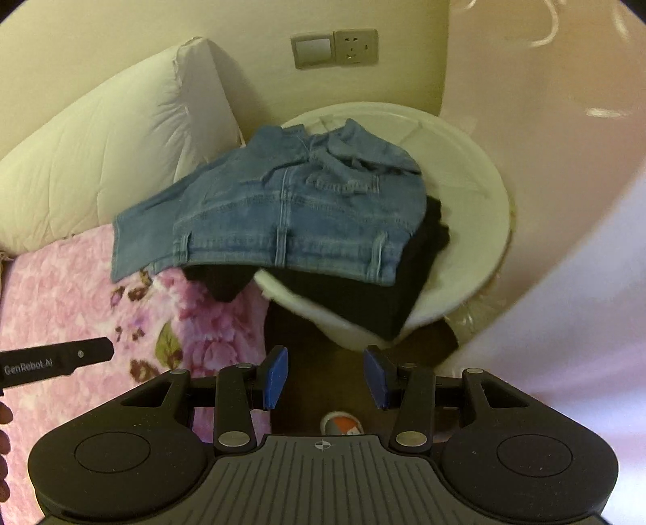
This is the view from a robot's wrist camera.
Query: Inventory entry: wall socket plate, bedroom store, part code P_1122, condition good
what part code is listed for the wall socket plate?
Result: The listed part code is P_1122.
Query: Please estimate how far the jeans near 290,209 lies from the stool near 465,169. Measure in millimeters.
Result: 299 mm
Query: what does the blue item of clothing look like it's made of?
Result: It looks like denim.
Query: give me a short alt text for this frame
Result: A gripper camera view of folded clothes draped over a round seat, next to a bed and a wall socket.
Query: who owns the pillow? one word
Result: Unknown
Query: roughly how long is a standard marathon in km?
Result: A marathon is about 42.2 km long.
